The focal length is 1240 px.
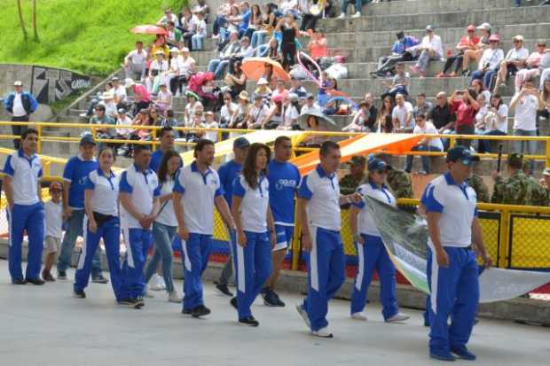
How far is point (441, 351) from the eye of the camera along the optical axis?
10172 millimetres

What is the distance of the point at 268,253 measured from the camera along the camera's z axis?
11.9 metres

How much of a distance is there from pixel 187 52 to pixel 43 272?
1616 cm

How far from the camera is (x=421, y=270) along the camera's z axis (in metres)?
11.5

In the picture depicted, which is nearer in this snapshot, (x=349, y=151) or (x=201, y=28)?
(x=349, y=151)

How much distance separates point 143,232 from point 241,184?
1712mm

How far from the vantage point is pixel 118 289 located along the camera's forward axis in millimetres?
13273

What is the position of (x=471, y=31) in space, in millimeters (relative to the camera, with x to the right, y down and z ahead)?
(3981, -3073, 25141)

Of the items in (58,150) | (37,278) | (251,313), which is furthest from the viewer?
(58,150)

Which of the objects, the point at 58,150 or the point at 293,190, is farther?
the point at 58,150

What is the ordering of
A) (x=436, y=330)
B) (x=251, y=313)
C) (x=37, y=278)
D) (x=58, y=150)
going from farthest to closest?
(x=58, y=150)
(x=37, y=278)
(x=251, y=313)
(x=436, y=330)

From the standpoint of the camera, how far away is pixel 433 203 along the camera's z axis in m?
10.2

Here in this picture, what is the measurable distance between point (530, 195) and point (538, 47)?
983 cm

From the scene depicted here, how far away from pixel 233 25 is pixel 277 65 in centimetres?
513

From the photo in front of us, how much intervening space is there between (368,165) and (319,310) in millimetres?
1962

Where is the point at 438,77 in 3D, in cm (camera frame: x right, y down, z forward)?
(329, -212, 2491)

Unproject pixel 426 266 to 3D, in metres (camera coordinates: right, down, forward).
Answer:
(1.39, 0.76, 11.37)

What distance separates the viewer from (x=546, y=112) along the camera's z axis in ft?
68.9

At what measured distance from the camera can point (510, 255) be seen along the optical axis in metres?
13.4

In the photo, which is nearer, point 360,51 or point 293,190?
point 293,190

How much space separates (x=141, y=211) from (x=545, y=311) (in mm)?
4287

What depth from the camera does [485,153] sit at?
738 inches

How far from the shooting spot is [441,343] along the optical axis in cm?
1018
